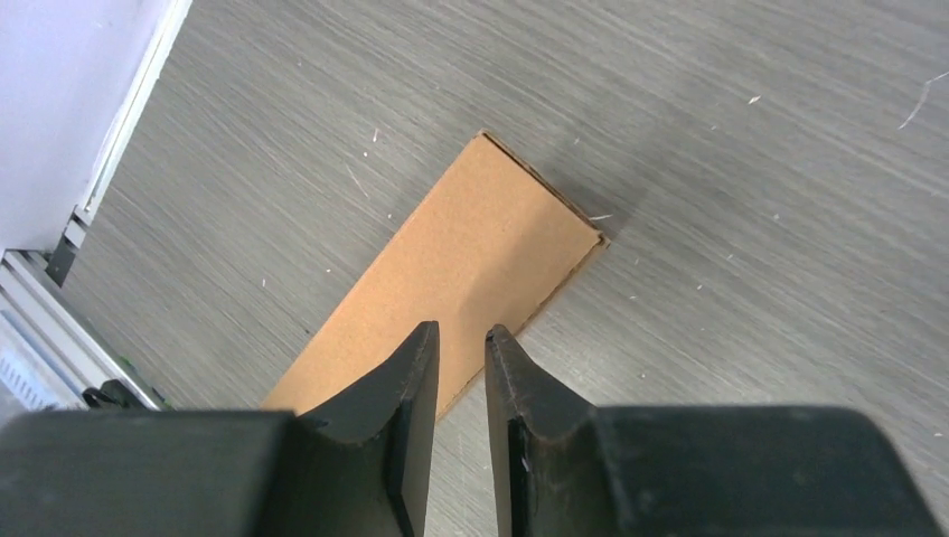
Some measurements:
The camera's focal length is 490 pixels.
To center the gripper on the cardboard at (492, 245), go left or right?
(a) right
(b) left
a

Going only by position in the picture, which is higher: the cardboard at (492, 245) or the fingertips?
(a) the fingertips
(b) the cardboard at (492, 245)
b

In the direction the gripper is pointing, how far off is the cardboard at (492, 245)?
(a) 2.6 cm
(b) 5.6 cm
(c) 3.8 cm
c

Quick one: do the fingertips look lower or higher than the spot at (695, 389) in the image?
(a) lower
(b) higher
b

